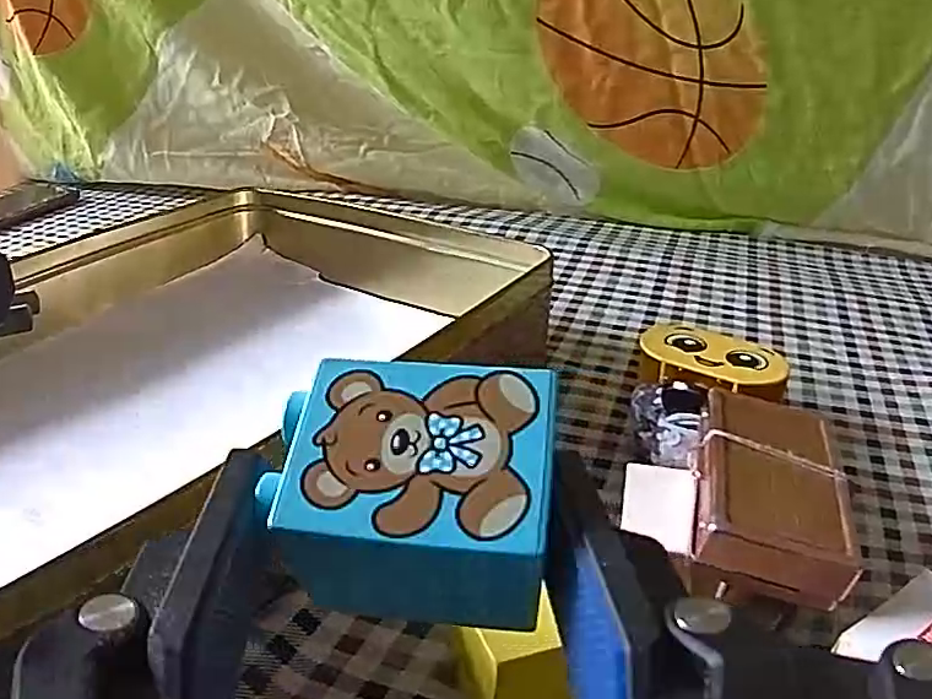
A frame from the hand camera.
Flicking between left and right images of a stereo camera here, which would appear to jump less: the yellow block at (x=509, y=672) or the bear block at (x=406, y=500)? the yellow block
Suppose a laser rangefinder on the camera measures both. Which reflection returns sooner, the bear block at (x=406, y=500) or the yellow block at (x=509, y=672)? the bear block
